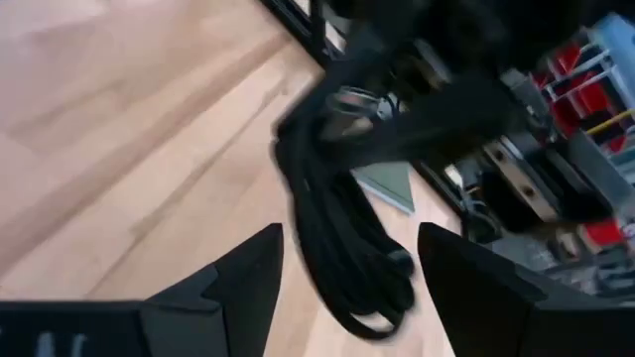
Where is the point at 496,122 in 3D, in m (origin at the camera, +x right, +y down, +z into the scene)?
(0.067, -0.022, 0.119)

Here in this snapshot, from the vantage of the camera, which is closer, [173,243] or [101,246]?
[101,246]

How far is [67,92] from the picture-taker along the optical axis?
10.68 inches

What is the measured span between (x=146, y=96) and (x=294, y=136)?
0.27 meters

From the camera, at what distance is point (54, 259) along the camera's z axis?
0.22 m

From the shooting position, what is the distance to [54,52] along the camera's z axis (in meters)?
0.28

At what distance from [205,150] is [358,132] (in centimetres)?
25.9

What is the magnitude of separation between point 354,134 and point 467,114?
4.3 cm

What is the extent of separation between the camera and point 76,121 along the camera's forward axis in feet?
0.87

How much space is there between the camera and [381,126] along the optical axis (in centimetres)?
12.2

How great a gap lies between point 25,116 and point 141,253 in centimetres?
13.6

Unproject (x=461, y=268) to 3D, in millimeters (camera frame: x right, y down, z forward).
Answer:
(35, 21, 78)

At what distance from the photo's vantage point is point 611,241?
250.1 cm

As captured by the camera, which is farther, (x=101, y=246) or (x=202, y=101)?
(x=202, y=101)

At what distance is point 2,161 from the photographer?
221 mm

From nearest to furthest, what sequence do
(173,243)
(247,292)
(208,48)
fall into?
(247,292) < (173,243) < (208,48)

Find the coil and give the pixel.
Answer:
[341,233]

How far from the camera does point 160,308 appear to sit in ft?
0.13
